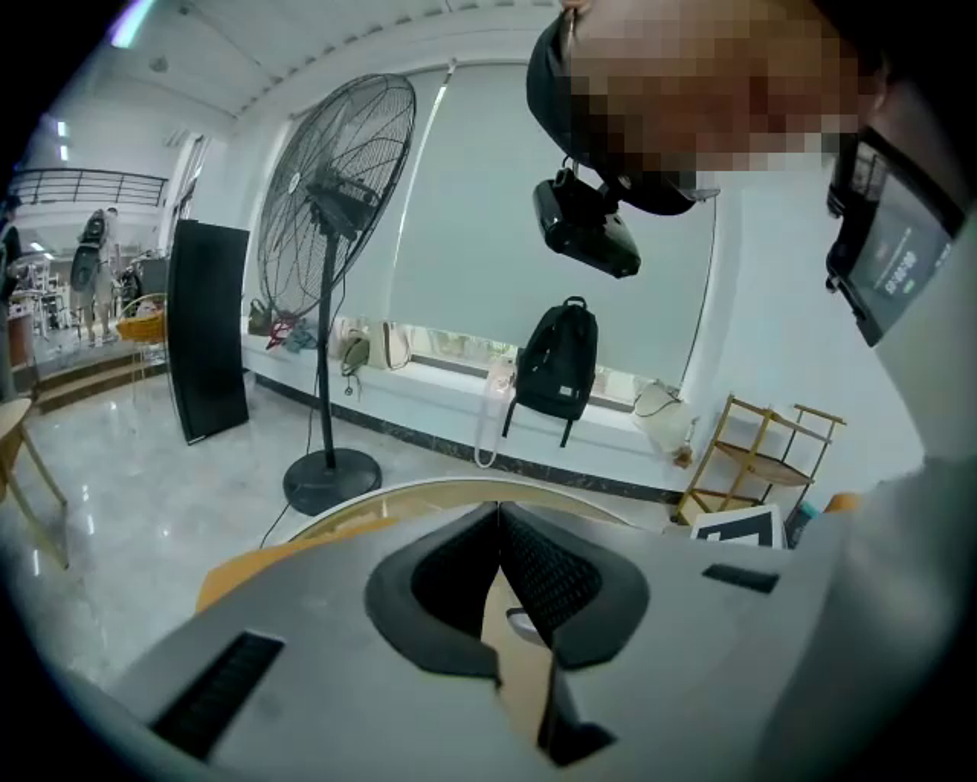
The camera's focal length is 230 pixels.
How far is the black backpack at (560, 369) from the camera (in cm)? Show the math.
Actual size ≈ 33.6 cm
Edges: (516, 361), (594, 376)
Size in pixels = √((594 - 516)² + (376 - 361)²) = 79 px
Distance from the camera = focal length × actual size / size in pixels = 230 × 33.6 / 79 = 97.8 cm
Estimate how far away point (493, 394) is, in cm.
102.0
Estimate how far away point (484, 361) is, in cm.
143.5
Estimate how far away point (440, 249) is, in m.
1.029
